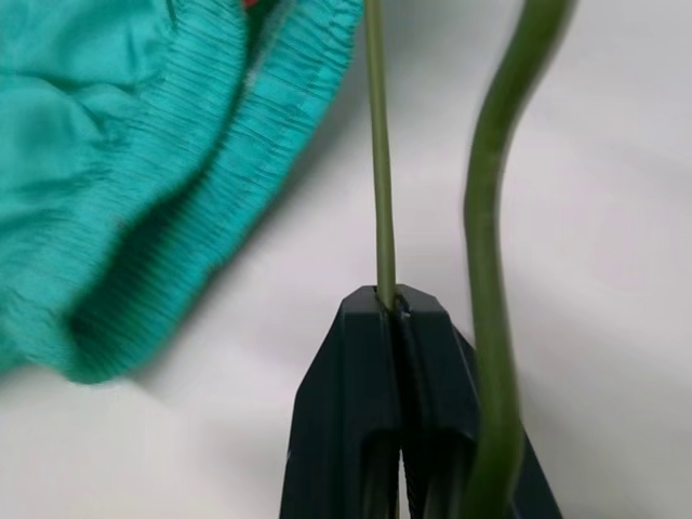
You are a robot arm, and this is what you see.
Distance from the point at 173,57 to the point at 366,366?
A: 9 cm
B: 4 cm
A
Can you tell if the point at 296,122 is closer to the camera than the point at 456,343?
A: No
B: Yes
A
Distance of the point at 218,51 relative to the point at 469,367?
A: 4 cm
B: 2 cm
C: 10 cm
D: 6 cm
C
